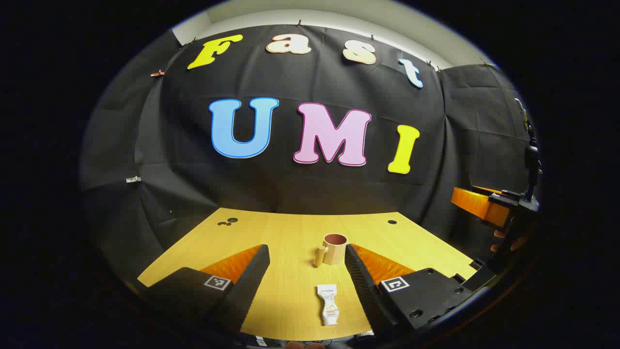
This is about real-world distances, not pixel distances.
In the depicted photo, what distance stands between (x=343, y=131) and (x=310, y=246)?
581 millimetres

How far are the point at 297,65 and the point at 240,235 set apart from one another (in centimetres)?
90.4

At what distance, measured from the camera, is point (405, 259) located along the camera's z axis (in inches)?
16.81

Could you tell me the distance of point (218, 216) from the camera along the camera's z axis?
67.4 cm

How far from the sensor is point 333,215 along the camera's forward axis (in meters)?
0.835

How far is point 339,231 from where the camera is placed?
2.158 ft

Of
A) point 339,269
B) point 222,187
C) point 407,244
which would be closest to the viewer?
point 339,269

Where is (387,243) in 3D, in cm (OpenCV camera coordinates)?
(33.5, 31.4, 55.2)

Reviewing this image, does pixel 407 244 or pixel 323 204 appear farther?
pixel 323 204

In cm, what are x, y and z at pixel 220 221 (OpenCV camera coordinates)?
(-42.3, 23.1, 62.7)

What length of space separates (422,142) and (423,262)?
0.755 meters

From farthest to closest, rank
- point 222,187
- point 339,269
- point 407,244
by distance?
point 222,187 → point 407,244 → point 339,269

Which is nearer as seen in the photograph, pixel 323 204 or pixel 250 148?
pixel 250 148

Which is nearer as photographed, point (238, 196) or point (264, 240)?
point (264, 240)

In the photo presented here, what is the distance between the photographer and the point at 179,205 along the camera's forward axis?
25.36 inches

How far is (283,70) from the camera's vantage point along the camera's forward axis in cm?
55.4

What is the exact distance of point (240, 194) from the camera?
736 mm

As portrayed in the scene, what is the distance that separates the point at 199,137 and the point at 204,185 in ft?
0.926

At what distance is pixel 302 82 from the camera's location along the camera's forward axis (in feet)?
1.926

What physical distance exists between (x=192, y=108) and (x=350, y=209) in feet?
3.440

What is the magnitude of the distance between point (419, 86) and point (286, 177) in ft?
3.450

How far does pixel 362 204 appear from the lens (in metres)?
0.826

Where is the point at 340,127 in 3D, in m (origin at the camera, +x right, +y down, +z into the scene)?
(0.145, -0.272, 0.674)
